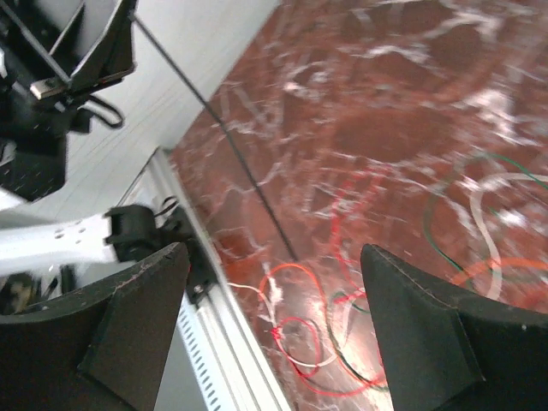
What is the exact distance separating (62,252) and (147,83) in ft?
1.290

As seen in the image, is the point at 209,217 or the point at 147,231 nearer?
the point at 147,231

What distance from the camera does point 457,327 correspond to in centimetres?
6.7

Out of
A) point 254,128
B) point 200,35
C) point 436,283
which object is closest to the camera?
point 436,283

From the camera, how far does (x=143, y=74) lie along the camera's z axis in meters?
0.673

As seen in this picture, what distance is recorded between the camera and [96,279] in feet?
2.597

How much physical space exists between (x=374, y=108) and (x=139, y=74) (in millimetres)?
481

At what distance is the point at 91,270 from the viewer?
82.7 centimetres

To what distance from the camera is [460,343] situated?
0.066 m

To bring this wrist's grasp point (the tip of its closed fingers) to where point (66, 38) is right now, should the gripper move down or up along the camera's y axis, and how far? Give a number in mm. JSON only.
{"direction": "up", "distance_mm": 134}

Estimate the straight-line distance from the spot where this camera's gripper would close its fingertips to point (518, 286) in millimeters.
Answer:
276

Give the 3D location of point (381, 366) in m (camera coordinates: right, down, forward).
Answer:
(0.112, 0.168, 0.354)

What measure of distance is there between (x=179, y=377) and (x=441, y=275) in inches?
16.74

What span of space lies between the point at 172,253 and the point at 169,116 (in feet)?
2.307

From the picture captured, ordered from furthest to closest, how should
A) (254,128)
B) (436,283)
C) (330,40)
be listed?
(254,128), (330,40), (436,283)

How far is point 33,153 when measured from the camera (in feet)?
1.046

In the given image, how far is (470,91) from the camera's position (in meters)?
0.375

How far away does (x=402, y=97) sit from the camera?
428 millimetres

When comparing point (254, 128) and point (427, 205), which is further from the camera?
point (254, 128)

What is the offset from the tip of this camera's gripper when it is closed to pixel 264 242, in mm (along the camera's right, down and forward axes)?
(-12, 34, 357)

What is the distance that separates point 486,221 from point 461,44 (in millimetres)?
220

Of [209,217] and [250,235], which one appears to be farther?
[209,217]

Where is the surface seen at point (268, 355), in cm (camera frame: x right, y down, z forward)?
(-1.0, 19.7, 44.5)

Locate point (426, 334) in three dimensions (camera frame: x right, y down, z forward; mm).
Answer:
(37, 31, 81)

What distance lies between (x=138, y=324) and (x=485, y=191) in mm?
354

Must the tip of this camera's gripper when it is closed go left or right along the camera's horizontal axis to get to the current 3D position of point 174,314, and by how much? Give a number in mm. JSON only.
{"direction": "left", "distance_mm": 33}

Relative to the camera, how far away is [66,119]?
12.24 inches
